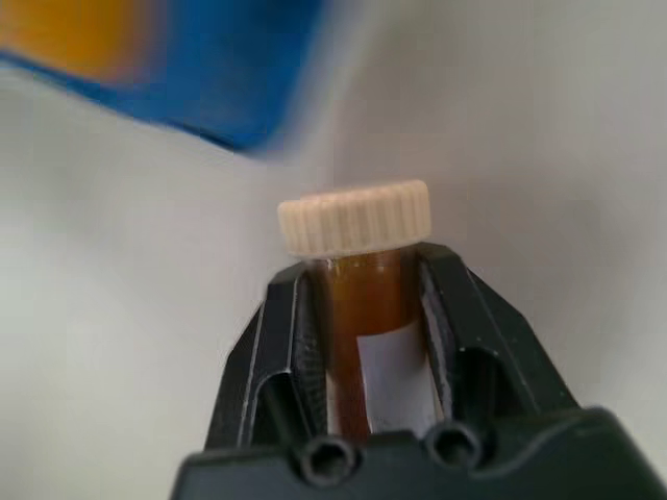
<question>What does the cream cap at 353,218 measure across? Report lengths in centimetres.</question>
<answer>1.4 centimetres</answer>
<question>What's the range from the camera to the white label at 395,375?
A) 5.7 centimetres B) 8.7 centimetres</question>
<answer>B</answer>
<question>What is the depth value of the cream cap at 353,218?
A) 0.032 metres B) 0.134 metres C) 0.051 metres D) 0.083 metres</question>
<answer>D</answer>
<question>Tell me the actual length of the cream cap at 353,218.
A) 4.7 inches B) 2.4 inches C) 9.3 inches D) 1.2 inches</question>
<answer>D</answer>
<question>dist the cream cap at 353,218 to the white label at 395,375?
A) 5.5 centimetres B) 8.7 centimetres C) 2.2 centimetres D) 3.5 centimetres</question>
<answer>D</answer>
